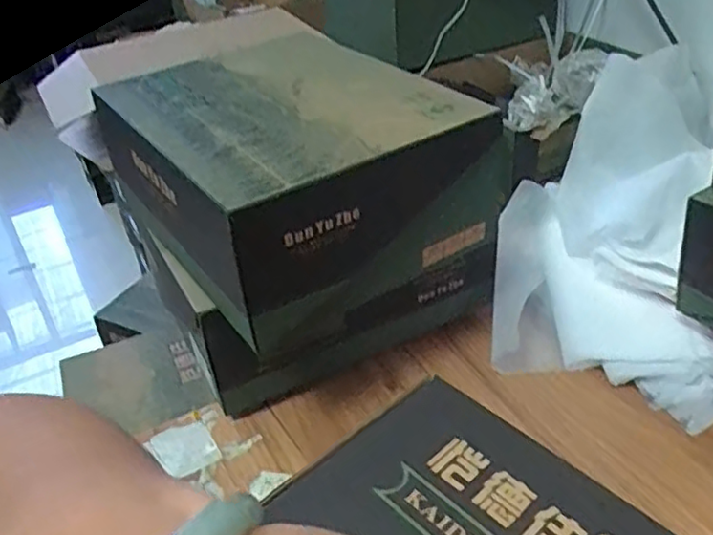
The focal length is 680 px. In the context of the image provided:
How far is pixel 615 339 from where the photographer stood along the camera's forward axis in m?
0.715

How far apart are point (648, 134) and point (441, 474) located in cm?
79.0

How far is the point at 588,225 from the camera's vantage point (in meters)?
0.783

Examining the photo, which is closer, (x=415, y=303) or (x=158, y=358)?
(x=415, y=303)

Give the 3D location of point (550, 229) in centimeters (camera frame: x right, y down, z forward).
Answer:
(24.0, -4.7, 84.0)

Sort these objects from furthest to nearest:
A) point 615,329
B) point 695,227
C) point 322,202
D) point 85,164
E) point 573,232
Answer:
point 85,164, point 573,232, point 615,329, point 695,227, point 322,202

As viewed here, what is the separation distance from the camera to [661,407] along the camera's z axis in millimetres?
658

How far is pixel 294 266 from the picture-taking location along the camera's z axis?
503 millimetres

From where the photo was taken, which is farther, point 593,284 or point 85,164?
point 85,164

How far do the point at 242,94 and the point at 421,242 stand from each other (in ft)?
0.719

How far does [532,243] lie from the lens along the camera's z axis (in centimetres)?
83.0

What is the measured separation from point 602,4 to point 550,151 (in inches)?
13.24

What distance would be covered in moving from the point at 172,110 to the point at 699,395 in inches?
22.91

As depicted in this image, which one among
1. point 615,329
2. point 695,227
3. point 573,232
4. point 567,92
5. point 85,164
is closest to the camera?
point 695,227

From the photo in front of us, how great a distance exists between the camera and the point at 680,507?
56.3 centimetres

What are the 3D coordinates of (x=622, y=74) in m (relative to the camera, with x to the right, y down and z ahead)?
(0.350, -0.255, 0.890)

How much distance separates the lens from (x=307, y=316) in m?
0.536

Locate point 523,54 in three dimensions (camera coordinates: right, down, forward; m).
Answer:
(0.270, -0.345, 1.097)

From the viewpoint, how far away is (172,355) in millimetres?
1102

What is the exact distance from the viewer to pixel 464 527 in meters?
0.207

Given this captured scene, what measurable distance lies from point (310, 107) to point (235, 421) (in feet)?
1.044

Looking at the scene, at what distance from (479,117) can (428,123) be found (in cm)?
4.1

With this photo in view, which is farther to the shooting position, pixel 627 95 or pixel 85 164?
pixel 85 164
